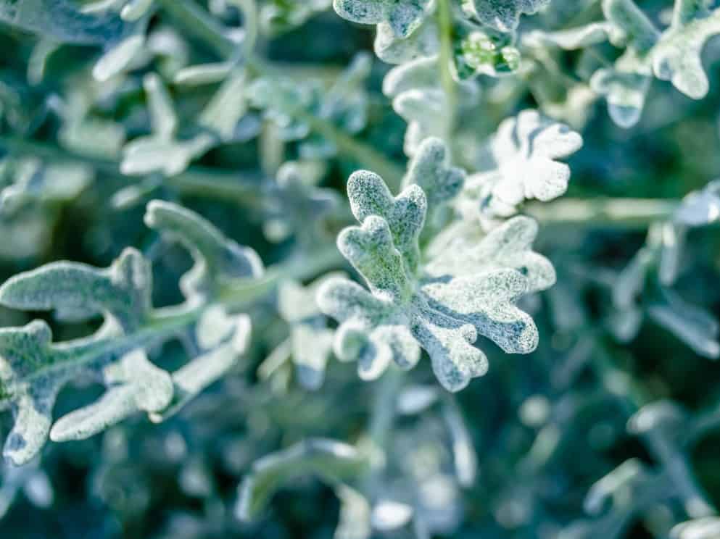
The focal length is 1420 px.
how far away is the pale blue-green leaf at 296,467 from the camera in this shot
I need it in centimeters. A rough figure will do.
35 cm
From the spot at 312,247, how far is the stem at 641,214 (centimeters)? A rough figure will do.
8 cm
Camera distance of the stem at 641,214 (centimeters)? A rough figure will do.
35 cm
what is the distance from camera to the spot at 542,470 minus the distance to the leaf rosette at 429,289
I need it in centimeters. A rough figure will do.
10 cm
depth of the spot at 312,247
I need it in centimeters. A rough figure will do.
37 cm
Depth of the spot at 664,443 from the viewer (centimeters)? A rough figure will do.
38 cm
